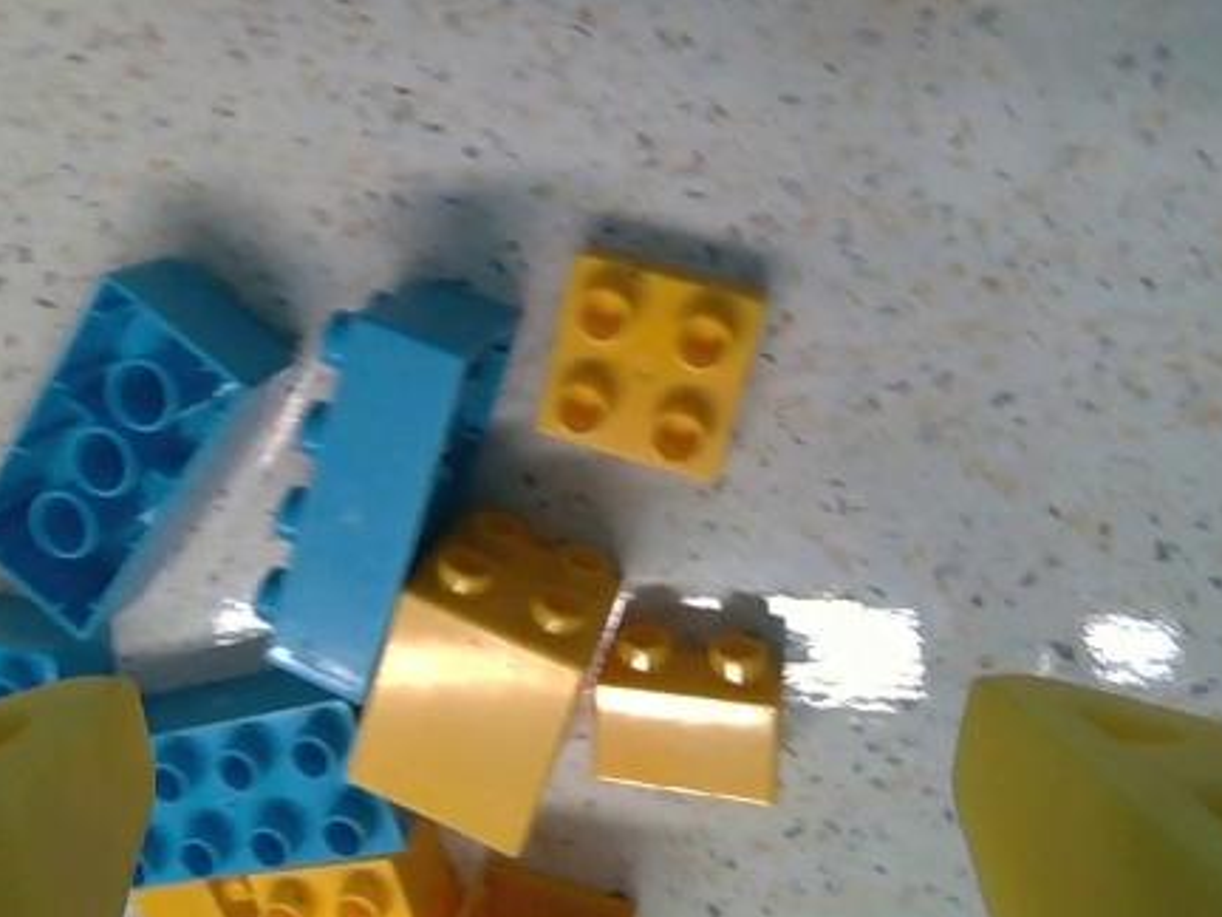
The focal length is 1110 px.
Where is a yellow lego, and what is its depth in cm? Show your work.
Pixel: (502, 618)
Edge pixels: (426, 816), (532, 535)
Apparent span = sqrt((532 - 426)**2 + (816 - 535)**2) = 300 px
Actual span ~ 4.9 cm
Depth = focal length * actual span / apparent span = 1110 * 4.9 / 300 = 18.1 cm
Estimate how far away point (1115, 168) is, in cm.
16.3
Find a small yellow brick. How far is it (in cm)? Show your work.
Pixel: (688, 717)
Edge pixels: (680, 787), (697, 649)
Apparent span = sqrt((697 - 680)**2 + (787 - 649)**2) = 139 px
Actual span ~ 2.3 cm
Depth = focal length * actual span / apparent span = 1110 * 2.3 / 139 = 18.4 cm
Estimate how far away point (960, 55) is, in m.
0.166
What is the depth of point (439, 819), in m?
0.182
